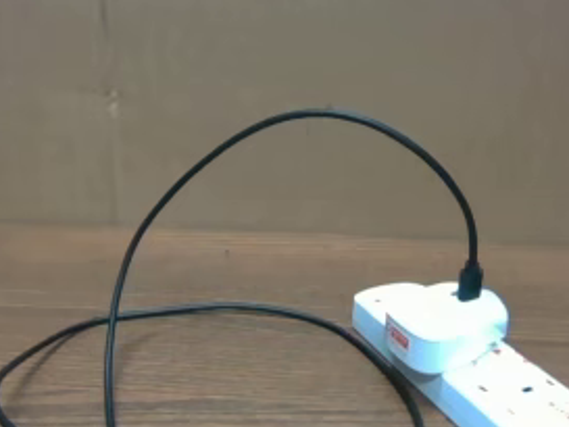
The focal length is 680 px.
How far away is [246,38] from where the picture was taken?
1.904ft

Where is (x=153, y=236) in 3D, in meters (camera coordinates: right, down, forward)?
(-0.121, 0.021, 0.617)

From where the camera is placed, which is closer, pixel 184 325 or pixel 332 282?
pixel 184 325

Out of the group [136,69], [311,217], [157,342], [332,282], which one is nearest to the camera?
[157,342]

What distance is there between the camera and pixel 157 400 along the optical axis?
1.307 feet

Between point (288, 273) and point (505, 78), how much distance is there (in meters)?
0.244

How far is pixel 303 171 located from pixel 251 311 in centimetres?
16.7

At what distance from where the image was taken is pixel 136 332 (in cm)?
46.7

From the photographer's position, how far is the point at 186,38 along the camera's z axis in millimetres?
582

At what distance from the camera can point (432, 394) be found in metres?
0.401

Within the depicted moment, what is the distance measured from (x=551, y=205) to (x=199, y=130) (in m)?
0.322

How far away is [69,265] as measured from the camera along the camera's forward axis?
55.8cm

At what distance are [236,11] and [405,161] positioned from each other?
0.639 feet

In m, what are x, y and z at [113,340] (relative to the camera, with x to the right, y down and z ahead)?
(-0.110, 0.082, 0.427)

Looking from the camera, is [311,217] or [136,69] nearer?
[136,69]

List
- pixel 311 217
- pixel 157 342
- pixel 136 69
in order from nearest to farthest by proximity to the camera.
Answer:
pixel 157 342, pixel 136 69, pixel 311 217

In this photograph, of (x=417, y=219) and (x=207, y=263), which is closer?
(x=207, y=263)

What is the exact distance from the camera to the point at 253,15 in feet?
1.881

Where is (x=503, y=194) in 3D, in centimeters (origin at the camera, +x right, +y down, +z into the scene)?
(19.5, -1.6, 61.8)

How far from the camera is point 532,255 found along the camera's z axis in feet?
1.994

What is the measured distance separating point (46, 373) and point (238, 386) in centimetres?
12.3

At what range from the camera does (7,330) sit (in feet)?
1.522

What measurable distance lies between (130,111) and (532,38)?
34.5 centimetres
